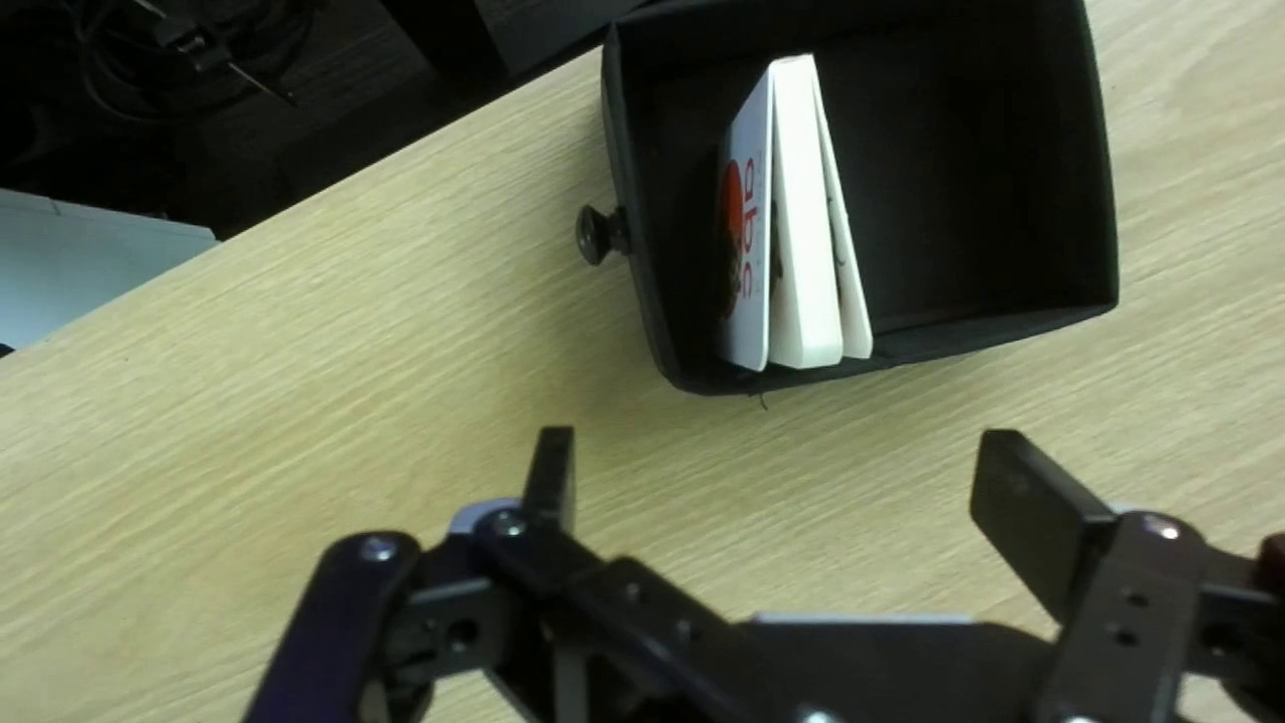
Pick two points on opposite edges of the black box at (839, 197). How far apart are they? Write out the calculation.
Physical size ≈ 17.2 cm
Edges: (617, 197), (1111, 197)
Size in the image = 1111 - 617 = 494 px
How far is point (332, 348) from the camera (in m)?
0.32
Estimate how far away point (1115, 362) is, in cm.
32.4
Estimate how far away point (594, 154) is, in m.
0.32
